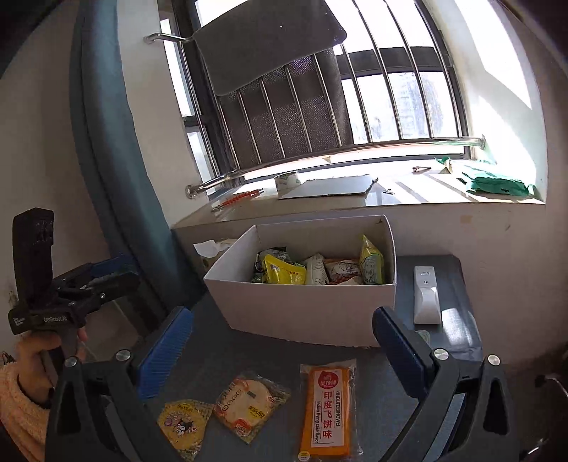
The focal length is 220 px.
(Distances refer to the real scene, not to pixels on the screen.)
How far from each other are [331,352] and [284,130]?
86.2 cm

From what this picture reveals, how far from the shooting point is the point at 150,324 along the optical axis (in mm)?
916

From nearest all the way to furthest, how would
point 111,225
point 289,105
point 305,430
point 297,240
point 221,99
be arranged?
point 305,430 < point 297,240 < point 111,225 < point 289,105 < point 221,99

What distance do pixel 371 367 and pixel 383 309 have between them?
210 mm

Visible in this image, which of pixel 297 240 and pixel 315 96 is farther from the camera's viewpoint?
pixel 315 96

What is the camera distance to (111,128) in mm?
467

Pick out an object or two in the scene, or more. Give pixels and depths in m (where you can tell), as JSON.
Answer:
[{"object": "clear cake packet", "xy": [250, 405]}, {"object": "orange packet", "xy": [328, 409], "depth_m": 0.199}]

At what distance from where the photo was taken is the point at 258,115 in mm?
852

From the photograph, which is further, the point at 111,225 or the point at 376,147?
the point at 376,147

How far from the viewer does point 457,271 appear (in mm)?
337

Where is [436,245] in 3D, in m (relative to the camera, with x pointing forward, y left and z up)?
(0.394, -0.346, 0.001)

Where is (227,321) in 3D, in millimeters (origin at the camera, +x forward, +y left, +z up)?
(381, 96, -140)

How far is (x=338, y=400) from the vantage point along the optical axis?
20.6cm

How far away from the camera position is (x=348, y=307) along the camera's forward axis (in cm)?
25.2

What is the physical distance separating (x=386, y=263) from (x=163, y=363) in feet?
1.09

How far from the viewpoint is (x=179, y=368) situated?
317 mm

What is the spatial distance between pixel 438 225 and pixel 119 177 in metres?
0.88

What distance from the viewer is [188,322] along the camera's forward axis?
102 mm
